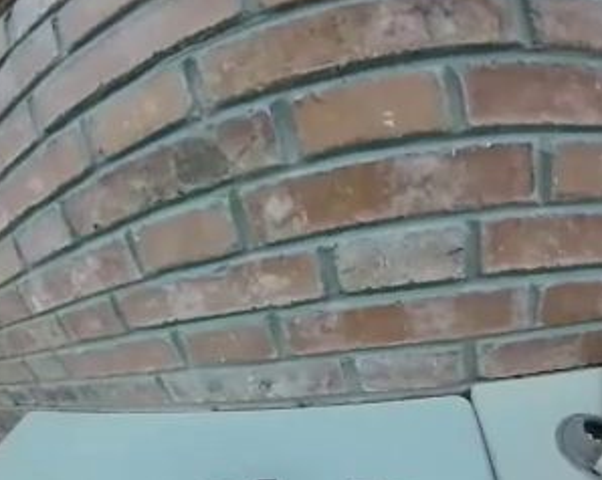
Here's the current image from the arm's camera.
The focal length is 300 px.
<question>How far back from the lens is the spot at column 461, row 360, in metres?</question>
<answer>From the lens, the spot at column 461, row 360 is about 0.255 m away.</answer>
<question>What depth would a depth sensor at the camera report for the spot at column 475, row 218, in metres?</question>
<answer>The spot at column 475, row 218 lies at roughly 0.223 m from the camera.</answer>
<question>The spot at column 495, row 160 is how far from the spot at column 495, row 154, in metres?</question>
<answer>Going straight from the spot at column 495, row 154 to the spot at column 495, row 160 covers 0.004 m.</answer>
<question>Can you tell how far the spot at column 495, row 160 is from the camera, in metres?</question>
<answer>Looking through the camera, the spot at column 495, row 160 is about 0.209 m away.</answer>
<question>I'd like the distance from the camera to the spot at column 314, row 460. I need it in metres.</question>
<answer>The photo places the spot at column 314, row 460 at a depth of 0.235 m.</answer>
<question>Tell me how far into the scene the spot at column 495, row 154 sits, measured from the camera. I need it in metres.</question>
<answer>The z-distance from the camera to the spot at column 495, row 154 is 0.208 m.</answer>
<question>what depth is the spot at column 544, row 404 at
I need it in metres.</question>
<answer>The estimated depth of the spot at column 544, row 404 from the camera is 0.208 m.</answer>
